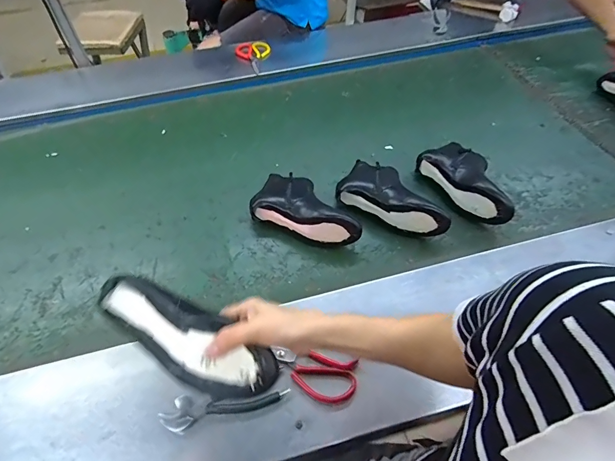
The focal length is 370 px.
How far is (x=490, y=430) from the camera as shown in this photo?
21.9cm

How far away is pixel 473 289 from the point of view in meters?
0.660

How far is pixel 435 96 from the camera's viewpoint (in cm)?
106.0

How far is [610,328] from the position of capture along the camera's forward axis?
7.16 inches

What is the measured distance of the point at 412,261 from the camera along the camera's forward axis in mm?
739

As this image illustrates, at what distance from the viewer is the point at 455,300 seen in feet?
2.103

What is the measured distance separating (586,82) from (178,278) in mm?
1221

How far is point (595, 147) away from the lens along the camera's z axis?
3.148ft

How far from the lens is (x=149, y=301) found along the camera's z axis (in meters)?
0.422

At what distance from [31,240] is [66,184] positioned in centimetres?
16.5

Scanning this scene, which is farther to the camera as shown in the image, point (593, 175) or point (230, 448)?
point (593, 175)

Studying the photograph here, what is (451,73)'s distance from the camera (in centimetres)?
112.1

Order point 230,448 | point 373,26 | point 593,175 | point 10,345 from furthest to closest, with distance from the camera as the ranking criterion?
point 373,26
point 593,175
point 10,345
point 230,448

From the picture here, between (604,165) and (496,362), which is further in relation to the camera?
(604,165)

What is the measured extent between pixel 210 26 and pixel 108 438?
1.362m

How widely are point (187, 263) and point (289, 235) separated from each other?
0.220 metres

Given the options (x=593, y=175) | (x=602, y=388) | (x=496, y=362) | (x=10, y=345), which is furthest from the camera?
(x=593, y=175)

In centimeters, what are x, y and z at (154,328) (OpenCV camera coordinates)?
(-17.4, 11.1, 40.3)

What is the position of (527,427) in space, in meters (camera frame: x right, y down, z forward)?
(0.115, 0.104, 0.202)

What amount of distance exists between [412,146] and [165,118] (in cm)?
67.9

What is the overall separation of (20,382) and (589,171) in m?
1.233

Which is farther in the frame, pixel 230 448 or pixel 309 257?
pixel 309 257

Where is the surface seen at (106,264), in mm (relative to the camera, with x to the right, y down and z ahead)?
(-416, 70, 730)
